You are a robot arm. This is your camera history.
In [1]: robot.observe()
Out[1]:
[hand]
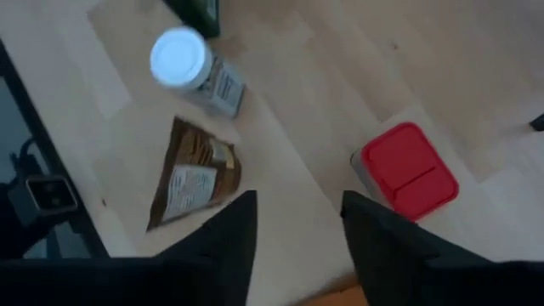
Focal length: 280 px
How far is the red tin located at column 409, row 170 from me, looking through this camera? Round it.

20 centimetres

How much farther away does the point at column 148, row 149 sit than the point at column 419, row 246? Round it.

26 centimetres

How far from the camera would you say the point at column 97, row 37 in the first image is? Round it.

34 centimetres

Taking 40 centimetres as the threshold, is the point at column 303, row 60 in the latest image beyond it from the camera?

nope

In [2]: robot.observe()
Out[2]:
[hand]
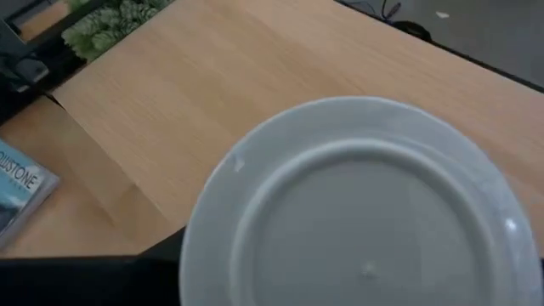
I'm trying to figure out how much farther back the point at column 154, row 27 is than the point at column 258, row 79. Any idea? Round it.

3 centimetres

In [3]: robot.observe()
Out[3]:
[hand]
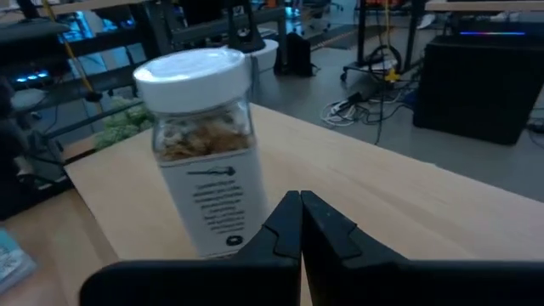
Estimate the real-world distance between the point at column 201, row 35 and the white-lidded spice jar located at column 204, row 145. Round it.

252 centimetres

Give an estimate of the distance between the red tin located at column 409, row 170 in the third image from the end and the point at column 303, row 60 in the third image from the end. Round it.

17 centimetres

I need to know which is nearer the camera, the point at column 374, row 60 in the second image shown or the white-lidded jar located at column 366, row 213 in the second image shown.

the white-lidded jar located at column 366, row 213 in the second image shown

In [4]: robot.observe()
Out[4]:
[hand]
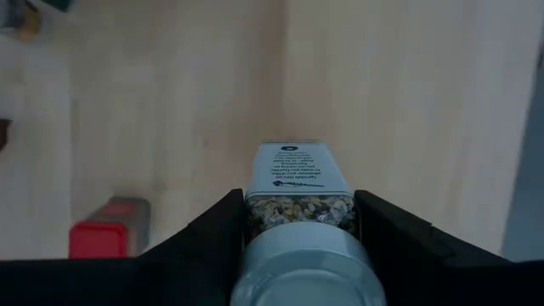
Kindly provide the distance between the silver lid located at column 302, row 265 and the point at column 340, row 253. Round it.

1 centimetre

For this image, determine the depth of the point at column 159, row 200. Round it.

33 centimetres

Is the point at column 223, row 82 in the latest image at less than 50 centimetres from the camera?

yep

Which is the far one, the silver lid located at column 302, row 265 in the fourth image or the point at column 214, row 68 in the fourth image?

the point at column 214, row 68 in the fourth image

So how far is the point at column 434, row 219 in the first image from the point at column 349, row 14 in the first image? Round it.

23 centimetres

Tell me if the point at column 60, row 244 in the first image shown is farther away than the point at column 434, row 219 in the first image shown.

yep

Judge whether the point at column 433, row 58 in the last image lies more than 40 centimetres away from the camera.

nope

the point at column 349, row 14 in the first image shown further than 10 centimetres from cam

yep

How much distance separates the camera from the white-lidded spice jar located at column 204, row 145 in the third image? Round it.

11 centimetres

